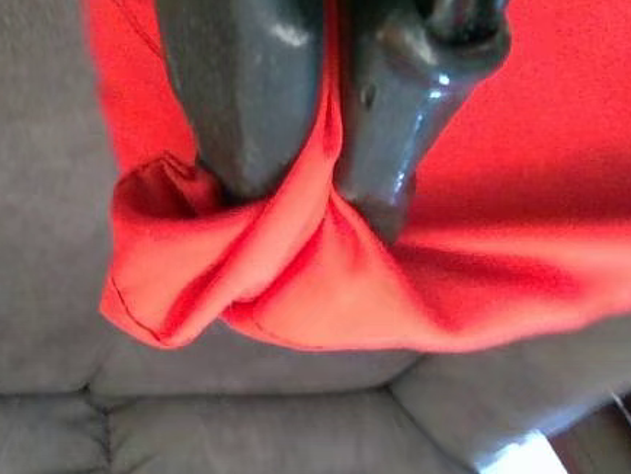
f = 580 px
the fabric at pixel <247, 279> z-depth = 3in.
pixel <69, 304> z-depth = 20in.
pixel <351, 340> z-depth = 4in.
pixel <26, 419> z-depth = 24in.
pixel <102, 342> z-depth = 24in.
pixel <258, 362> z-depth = 28in.
